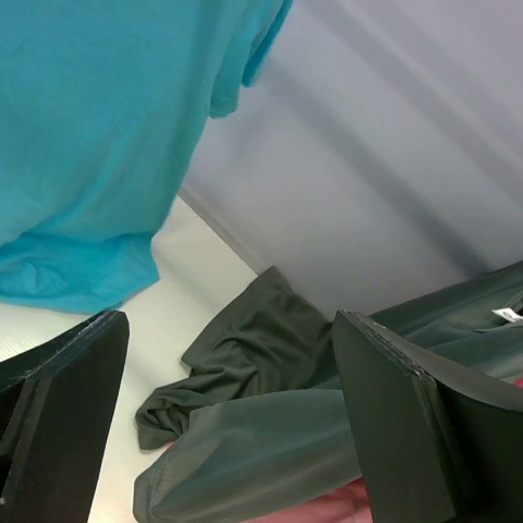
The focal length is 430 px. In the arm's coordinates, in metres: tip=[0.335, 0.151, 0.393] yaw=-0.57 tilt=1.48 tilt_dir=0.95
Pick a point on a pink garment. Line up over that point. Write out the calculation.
Pink garment: at (344, 506)
Going straight down, the gripper lands at: (47, 475)
Gap right in the image ≈ 0.162 m
Gap up in the image ≈ -0.039 m
Image right, in the arm's axes = (cos(yaw), sin(yaw)) = (cos(-0.57), sin(-0.57)) = (0.842, -0.540)
Image up, in the arm's axes = (-sin(yaw), cos(yaw)) = (0.540, 0.842)
Move = gap right × image right + gap up × image up = 0.162 × (0.842, -0.540) + (-0.039) × (0.540, 0.842) = (0.115, -0.120) m
Goal = tip + move = (0.335, 0.151) + (0.115, -0.120) = (0.450, 0.031) m
Distance to move = √(0.115² + (-0.120)²) = 0.166 m
Lined up already (within 0.02 m)? 0.166 ≥ 0.02, so no
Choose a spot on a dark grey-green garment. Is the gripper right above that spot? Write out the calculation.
Dark grey-green garment: at (255, 457)
Going straight down, the gripper lands at: (47, 475)
Gap right in the image ≈ 0.071 m
Gap up in the image ≈ -0.021 m (as if seen from straight overhead; perspective puts the point's pixel above the landing spot)
Image right, in the arm's axes = (cos(yaw), sin(yaw)) = (cos(-0.57), sin(-0.57)) = (0.842, -0.540)
Image up, in the arm's axes = (-sin(yaw), cos(yaw)) = (0.540, 0.842)
Move = gap right × image right + gap up × image up = 0.071 × (0.842, -0.540) + (-0.021) × (0.540, 0.842) = (0.048, -0.056) m
Goal = tip + move = (0.335, 0.151) + (0.048, -0.056) = (0.383, 0.095) m
Distance to move = √(0.048² + (-0.056)²) = 0.074 m
Lined up (within 0.02 m)? 0.074 ≥ 0.02, so no
